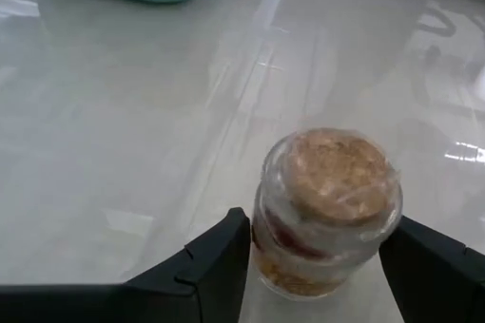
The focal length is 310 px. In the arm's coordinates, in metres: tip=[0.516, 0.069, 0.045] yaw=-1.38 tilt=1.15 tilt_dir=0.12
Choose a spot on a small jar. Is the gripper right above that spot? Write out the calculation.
Small jar: at (329, 200)
Spot straight below the gripper: (312, 224)
Error right in the picture: about -0.004 m
Error up in the picture: about -0.015 m (measured in the arm's xy plane; from this camera angle, the point appears above the landing spot)
Picture right, in the arm's axes = (cos(yaw), sin(yaw)) = (cos(-1.38), sin(-1.38)) = (0.190, -0.982)
Picture up, in the arm's axes = (-sin(yaw), cos(yaw)) = (0.982, 0.190)
Move = error right * picture right + error up * picture up = -0.004 * (0.190, -0.982) + (-0.015) * (0.982, 0.190) = (-0.015, 0.001) m
Target = tip + move = (0.516, 0.069) + (-0.015, 0.001) = (0.501, 0.070) m
Distance to move = sqrt((-0.015)^2 + 0.001^2) = 0.015 m
Lined up (within 0.02 m)? 0.015 < 0.02, so yes
